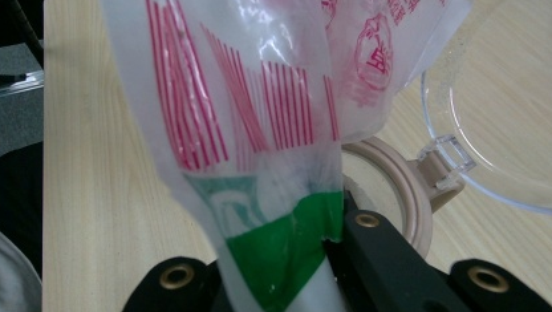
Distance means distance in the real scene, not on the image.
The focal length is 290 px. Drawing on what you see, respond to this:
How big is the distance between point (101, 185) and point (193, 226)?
0.085m

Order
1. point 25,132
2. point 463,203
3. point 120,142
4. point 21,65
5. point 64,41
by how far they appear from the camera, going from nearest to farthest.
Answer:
point 463,203
point 120,142
point 64,41
point 25,132
point 21,65

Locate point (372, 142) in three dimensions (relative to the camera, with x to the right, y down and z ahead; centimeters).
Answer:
(4.4, -0.6, 13.1)

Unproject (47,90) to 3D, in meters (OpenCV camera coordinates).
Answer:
(-0.224, -0.064, 0.281)

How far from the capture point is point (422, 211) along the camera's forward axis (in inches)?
4.73

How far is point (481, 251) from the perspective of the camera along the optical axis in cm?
20.1

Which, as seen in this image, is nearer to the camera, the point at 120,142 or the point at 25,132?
the point at 120,142

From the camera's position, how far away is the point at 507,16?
34.0 cm

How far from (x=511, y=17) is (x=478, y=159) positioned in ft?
0.732

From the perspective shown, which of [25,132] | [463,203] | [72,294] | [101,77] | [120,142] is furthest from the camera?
[25,132]

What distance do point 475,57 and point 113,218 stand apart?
14.84 inches

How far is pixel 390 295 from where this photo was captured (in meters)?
0.049

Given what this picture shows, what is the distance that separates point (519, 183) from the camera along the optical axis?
8.95 inches

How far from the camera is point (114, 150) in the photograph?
0.245m

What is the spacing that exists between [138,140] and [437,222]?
25.0cm

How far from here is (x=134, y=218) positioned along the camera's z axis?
21.5 cm

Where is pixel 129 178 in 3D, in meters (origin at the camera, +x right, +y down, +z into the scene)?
(-0.118, 0.018, 0.232)

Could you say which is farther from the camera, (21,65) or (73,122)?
(21,65)

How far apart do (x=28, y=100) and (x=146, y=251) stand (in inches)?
51.57

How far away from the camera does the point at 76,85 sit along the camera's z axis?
0.284 m

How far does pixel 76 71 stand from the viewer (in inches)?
11.62

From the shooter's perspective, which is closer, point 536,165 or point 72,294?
point 72,294

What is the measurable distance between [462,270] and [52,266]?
244mm
